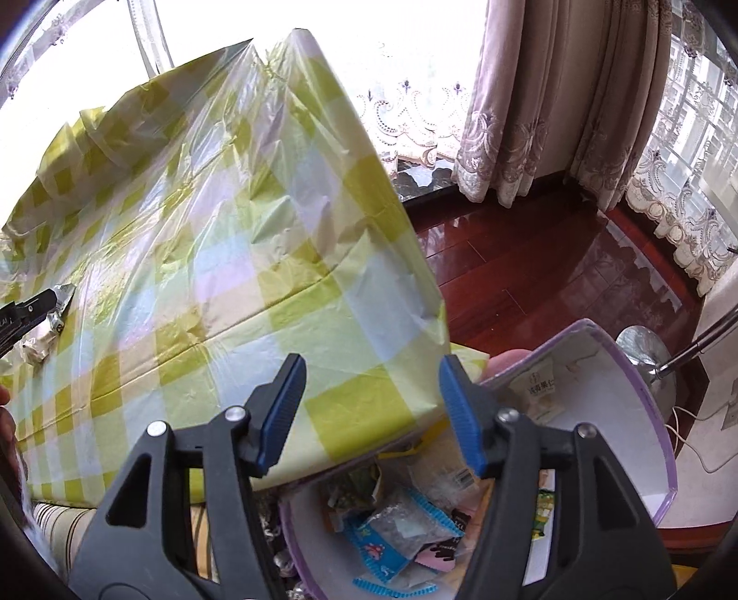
If I drew a straight line from the spot at (350, 147) to the spot at (410, 396), how long would it be?
[A] 16.5 cm [B] 26.0 cm
A
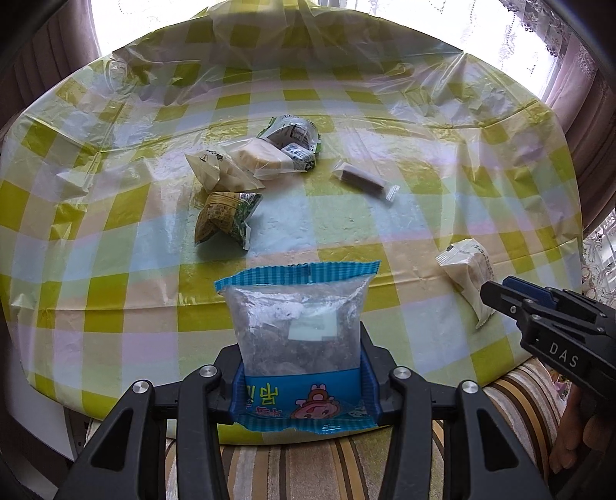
If I drew a straight line from the spot at (305, 110) to the wrapped brown bar at (362, 181), how long would it be?
[A] 12.3 cm [B] 17.4 cm
B
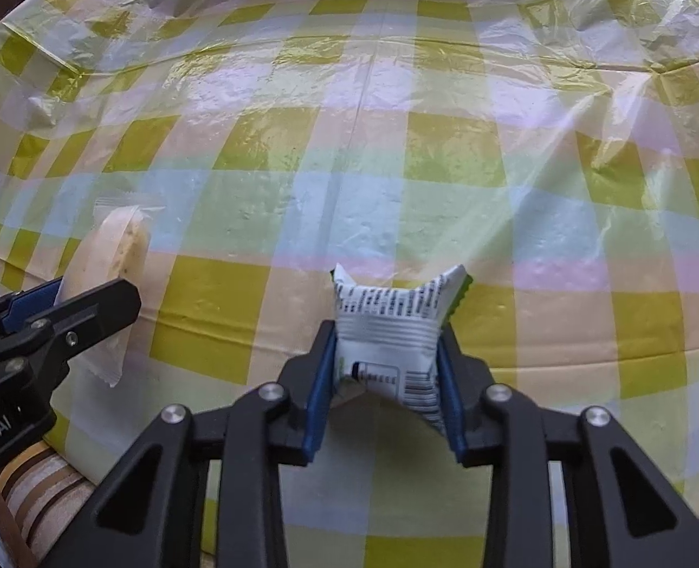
If I drew a straight line from the spot at (313, 517) to the white-and-green snack packet at (389, 337), how long would it be?
[A] 15.8 cm [B] 4.6 cm [C] 8.5 cm [D] 2.5 cm
C
